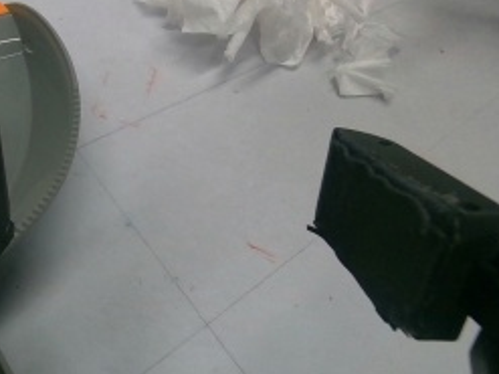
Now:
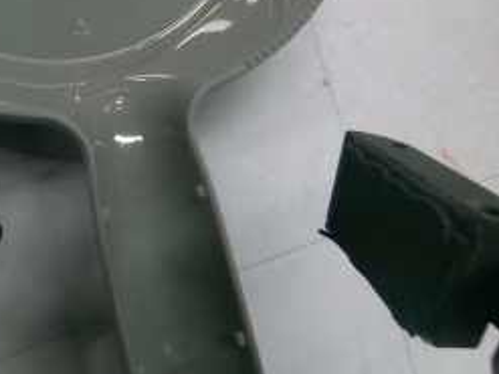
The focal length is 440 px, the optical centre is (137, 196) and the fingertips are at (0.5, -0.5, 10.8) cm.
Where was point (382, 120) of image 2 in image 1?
[188, 237]
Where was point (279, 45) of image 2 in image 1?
[47, 202]
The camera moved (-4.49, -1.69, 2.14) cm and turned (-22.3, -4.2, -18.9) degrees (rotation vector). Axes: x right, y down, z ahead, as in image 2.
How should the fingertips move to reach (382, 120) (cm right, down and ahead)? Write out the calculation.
Same point in image 1: (188, 237)
Lens distortion: small
Corrected for the turn = (188, 237) rotated by (22.3, 4.2, 18.9) degrees = (235, 85)
Disparity in x = 235 - 382 = -147 px
Pixels from centre = 235 - 137 = 98 px
Depth = (focal length * move right - pixels from centre * move ahead) / disparity = (440 * (-4.49) - 98 * 2.14) / (-147) = (-1975.6 - 209.72) / (-147) = -2185.32 / (-147) = 14.9 cm
Right of the camera = (x - centre x) * depth / focal length = (382 - 137) * 14.9 / 440 = 8.3 cm
Down from the camera = (y - centre y) * depth / focal length = (120 - 196) * 14.9 / 440 = -2.6 cm
Offset = (right, down, depth) - fingertips = (8.3, -2.6, 14.9) - (0.5, -0.5, 10.8) = (7.8, -2.1, 4.1) cm
Would closing now pinch that exact spot? no
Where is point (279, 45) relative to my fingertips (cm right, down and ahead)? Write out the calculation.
Same point in image 1: (47, 202)
Lens distortion: small
Corrected for the turn = (47, 202) rotated by (22.3, 4.2, 18.9) degrees = (107, -1)
Disparity in x = 107 - 279 = -172 px
Pixels from centre = 107 - 137 = -30 px
Depth = (focal length * move right - pixels from centre * move ahead) / disparity = (440 * (-4.49) - (-30) * 2.14) / (-172) = (-1975.6 - (-64.2)) / (-172) = -1911.4 / (-172) = 11.1 cm
Right of the camera = (x - centre x) * depth / focal length = (279 - 137) * 11.1 / 440 = 3.6 cm
Down from the camera = (y - centre y) * depth / focal length = (45 - 196) * 11.1 / 440 = -3.8 cm
Offset = (right, down, depth) - fingertips = (3.6, -3.8, 11.1) - (0.5, -0.5, 10.8) = (3.1, -3.3, 0.3) cm
Would closing now pinch that exact spot? no
